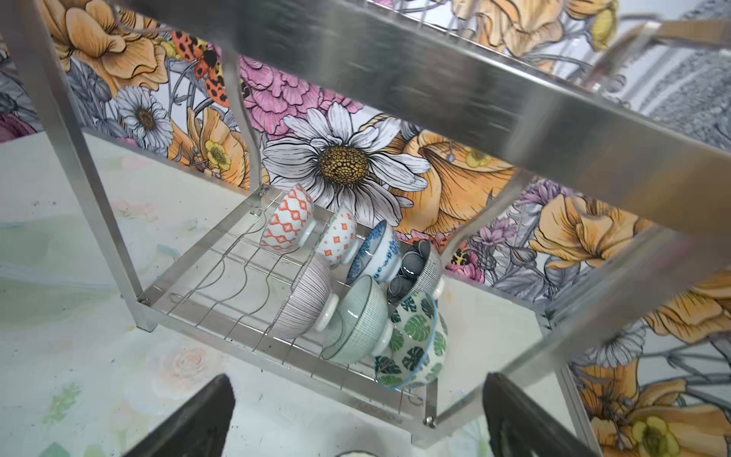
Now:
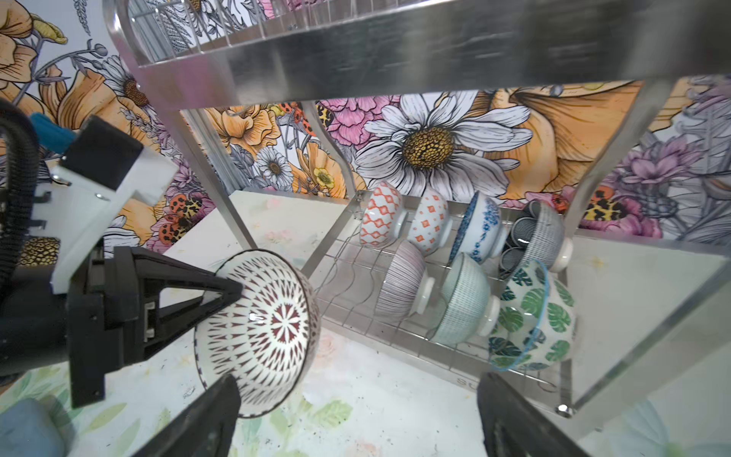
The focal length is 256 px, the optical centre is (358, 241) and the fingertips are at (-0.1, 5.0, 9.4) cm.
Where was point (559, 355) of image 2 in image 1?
[434, 375]
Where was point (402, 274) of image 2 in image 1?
[312, 289]
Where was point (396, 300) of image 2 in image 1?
[300, 316]
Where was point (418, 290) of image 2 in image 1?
[324, 306]
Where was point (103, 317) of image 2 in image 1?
out of view
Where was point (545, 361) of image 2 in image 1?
[424, 380]
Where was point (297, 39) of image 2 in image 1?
out of view
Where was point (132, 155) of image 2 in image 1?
out of view
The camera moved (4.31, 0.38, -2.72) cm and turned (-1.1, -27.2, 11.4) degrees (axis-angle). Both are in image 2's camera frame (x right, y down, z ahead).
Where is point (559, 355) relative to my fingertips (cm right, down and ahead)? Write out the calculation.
Same point in image 1: (434, 375)
Lens distortion: small
With the camera's turn undone = (434, 375) rotated by (1.1, 27.2, -11.4) degrees = (639, 377)
Disparity in x = 639 - 559 = 80 px
Pixels from centre = 639 - 358 = 281 px
Depth = (focal length * move right - pixels from centre * move ahead) / disparity = (256 * 4.31 - 281 * (-2.72)) / 80 = (1103.36 - (-764.32)) / 80 = 1867.68 / 80 = 23.3 cm
Right of the camera ~ 18.4 cm
Down from the camera ~ 9.6 cm
From the fingertips = (right, down, depth) - fingertips = (18.4, 9.6, 23.3) - (-0.1, 5.0, 9.4) = (18.5, 4.6, 13.9) cm
Between the fingers? no
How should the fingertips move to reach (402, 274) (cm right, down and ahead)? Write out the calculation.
Same point in image 1: (312, 289)
Lens distortion: small
With the camera's turn undone = (312, 289) rotated by (1.1, 27.2, -11.4) degrees = (446, 281)
Disparity in x = 446 - 402 = 44 px
Pixels from centre = 446 - 358 = 88 px
Depth = (focal length * move right - pixels from centre * move ahead) / disparity = (256 * 4.31 - 88 * (-2.72)) / 44 = (1103.36 - (-239.36)) / 44 = 1342.72 / 44 = 30.5 cm
Right of the camera ~ 5.3 cm
Down from the camera ~ 3.6 cm
From the fingertips = (right, down, depth) - fingertips = (5.3, 3.6, 30.5) - (-0.1, 5.0, 9.4) = (5.4, -1.4, 21.1) cm
Between the fingers? no
